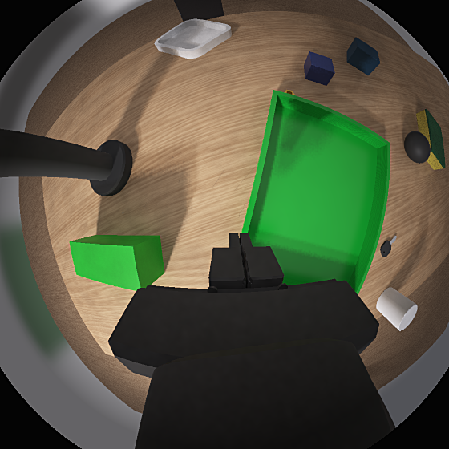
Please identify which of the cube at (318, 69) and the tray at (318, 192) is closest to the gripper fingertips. It's the tray that's closer.
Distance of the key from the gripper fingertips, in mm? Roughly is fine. 248 mm in a straight line.
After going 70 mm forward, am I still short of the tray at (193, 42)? yes
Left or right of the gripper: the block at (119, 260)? Left.
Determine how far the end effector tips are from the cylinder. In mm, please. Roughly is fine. About 287 mm straight-line.
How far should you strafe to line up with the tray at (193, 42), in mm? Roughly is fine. Roughly 70 mm left for the tray at (193, 42).
